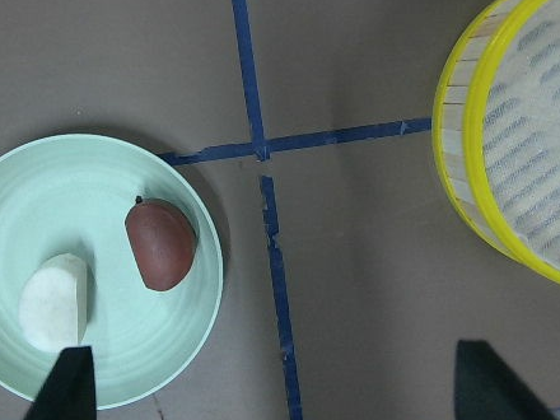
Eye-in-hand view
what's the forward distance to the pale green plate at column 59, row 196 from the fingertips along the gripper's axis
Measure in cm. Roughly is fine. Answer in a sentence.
Along where the gripper points, the separation between its tips and the pale green plate at column 59, row 196 is 28 cm.
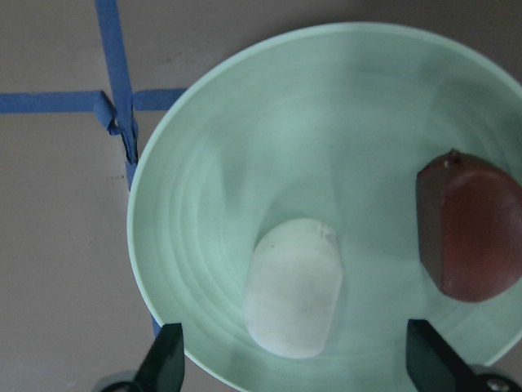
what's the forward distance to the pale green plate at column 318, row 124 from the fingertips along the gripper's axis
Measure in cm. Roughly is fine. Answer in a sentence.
Along where the gripper points, the separation between its tips and the pale green plate at column 318, row 124 is 3 cm.
